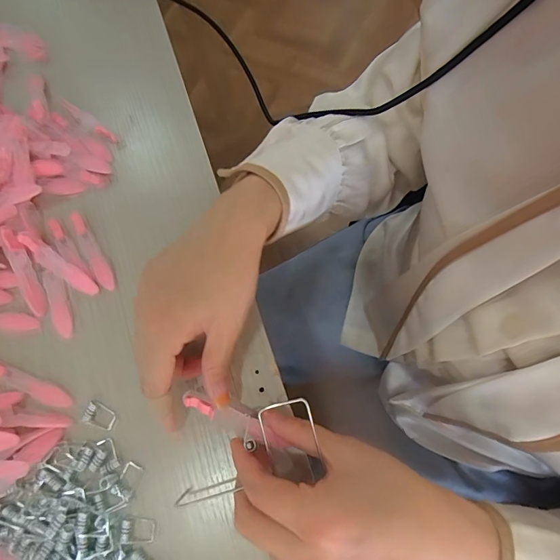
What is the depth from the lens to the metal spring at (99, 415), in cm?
27.9
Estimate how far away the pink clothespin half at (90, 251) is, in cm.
31.9
